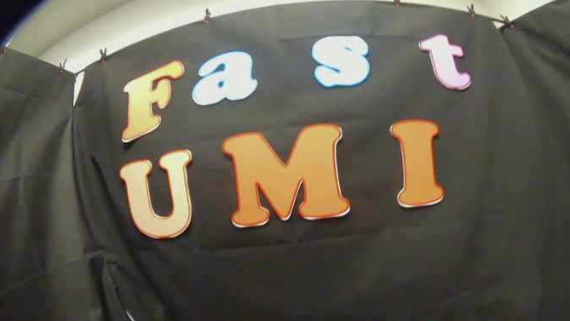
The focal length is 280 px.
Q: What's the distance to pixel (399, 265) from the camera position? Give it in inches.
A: roughly 29.9 in
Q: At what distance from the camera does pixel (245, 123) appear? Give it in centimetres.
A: roughly 88.5 cm
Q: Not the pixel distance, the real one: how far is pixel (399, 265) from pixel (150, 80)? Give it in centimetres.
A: roughly 121.5 cm
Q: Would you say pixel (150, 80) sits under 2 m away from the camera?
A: yes
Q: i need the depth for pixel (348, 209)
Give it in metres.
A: roughly 0.808 m
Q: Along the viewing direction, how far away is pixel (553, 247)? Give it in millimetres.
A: roughly 614 mm
